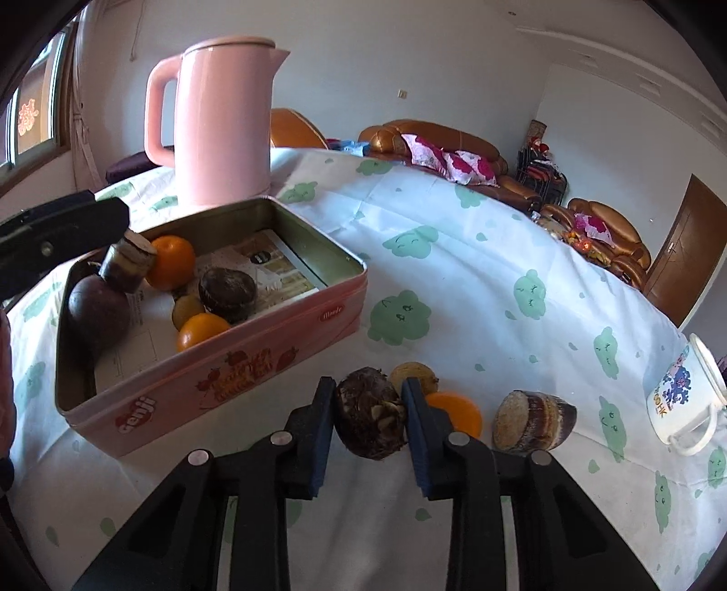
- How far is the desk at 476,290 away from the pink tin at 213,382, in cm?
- 23.2 cm.
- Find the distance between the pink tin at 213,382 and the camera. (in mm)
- 122 mm.
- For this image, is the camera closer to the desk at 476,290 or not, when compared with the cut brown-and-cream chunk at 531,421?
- No.
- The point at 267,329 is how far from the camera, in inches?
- 5.2 in.
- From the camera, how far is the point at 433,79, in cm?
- 211.8 cm.
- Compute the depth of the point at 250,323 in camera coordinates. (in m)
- 0.121 m.
